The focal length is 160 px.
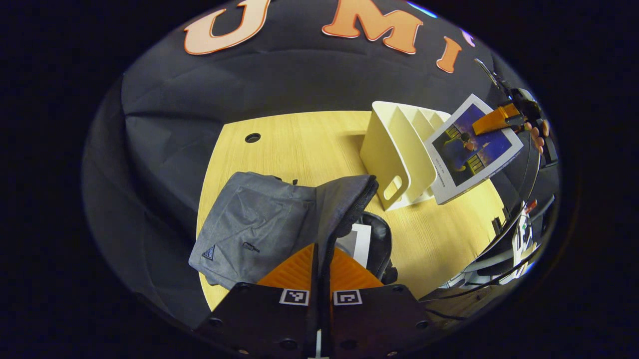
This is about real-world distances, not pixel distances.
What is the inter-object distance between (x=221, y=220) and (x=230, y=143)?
33.9cm

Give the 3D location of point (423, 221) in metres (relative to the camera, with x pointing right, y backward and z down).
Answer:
(0.279, -0.347, 0.114)

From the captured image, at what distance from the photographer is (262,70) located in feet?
1.203

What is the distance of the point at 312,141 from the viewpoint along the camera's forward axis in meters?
0.500

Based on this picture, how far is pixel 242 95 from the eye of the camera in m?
0.437

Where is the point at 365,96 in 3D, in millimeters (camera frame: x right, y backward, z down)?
(197, -555, -411)

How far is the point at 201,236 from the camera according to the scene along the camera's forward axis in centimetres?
24.7

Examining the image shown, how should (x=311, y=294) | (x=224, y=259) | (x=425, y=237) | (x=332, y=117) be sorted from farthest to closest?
(x=332, y=117) → (x=425, y=237) → (x=224, y=259) → (x=311, y=294)

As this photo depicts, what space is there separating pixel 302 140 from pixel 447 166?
426 mm

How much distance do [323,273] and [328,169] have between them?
1.190 ft

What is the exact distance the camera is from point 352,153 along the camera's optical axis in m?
0.478

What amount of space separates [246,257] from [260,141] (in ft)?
1.311

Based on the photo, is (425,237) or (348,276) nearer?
(348,276)

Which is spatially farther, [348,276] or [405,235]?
[405,235]

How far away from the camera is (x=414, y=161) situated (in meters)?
0.343

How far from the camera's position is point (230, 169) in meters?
0.423

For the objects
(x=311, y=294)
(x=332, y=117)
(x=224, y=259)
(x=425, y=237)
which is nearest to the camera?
(x=311, y=294)

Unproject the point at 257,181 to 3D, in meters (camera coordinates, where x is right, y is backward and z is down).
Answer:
(-0.142, -0.352, -0.004)

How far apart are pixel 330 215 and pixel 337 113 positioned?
23.80 inches

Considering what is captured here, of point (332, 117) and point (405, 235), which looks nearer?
point (405, 235)

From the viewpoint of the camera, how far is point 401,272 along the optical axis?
0.271 metres

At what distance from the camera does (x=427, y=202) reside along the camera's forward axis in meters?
0.380

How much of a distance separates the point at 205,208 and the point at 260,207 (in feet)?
0.586
